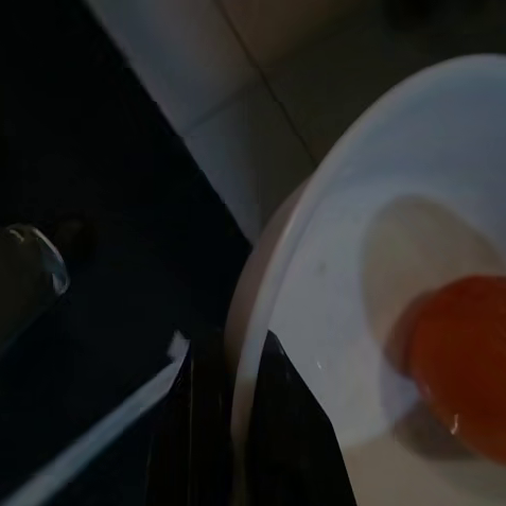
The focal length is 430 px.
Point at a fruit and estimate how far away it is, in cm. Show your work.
Location: (472, 361)
Edges: (469, 277), (469, 446)
Apparent size = 446 - 277 = 169 px
Actual size: about 4.8 cm
Distance = focal length * actual size / apparent size = 430 * 4.8 / 169 = 12.2 cm
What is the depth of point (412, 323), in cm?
14.3
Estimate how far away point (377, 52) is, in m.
0.834
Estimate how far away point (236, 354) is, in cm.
7.8
